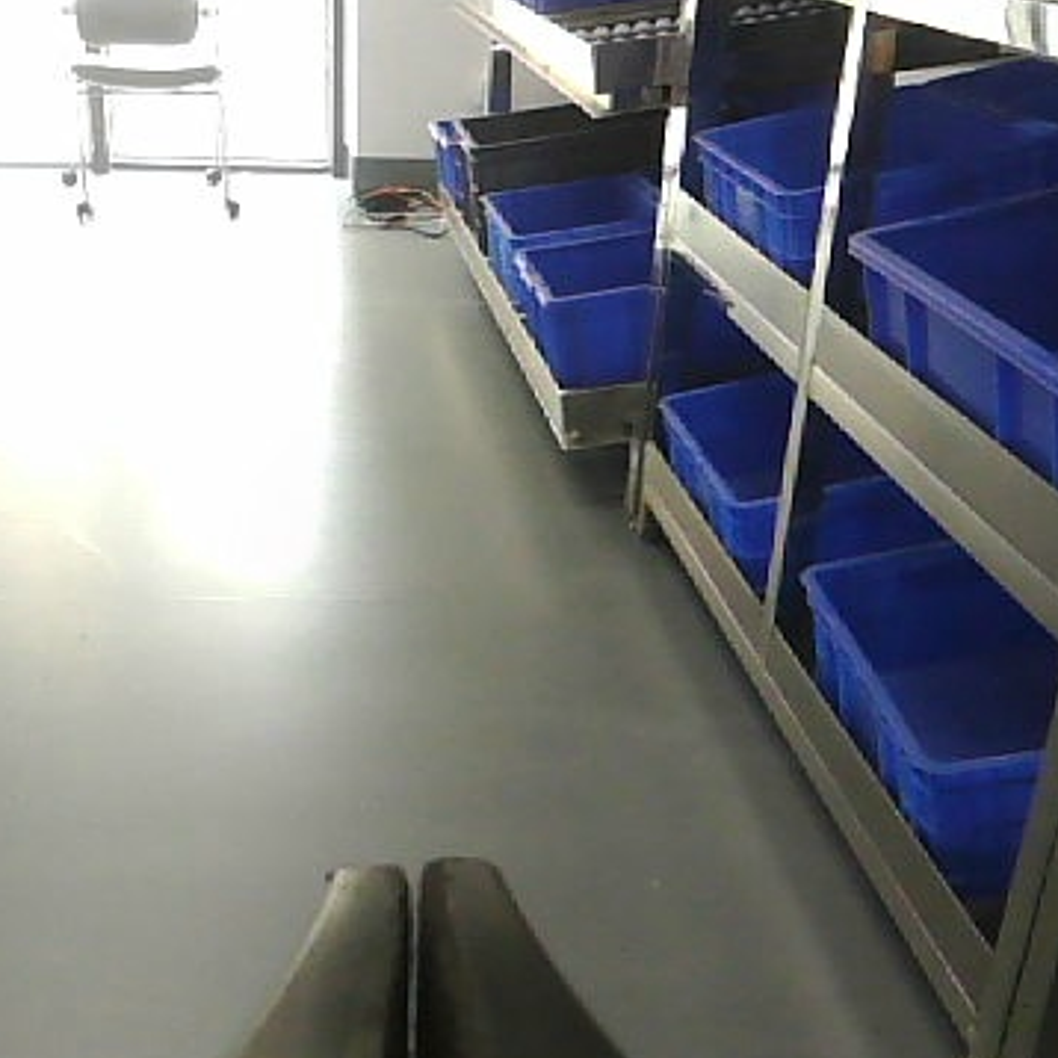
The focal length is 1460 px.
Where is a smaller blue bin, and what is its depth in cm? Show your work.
Pixel: (595, 297)
Endpoints: (532, 322), (658, 303)
Span in pixels = sqrt((658 - 532)^2 + (322 - 303)^2) = 127 px
True span: about 21.2 cm
Depth = focal length * true span / span in pixels = 1460 * 21.2 / 127 = 243.7 cm
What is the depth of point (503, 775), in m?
1.865
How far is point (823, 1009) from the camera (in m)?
1.501
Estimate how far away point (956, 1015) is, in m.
1.325
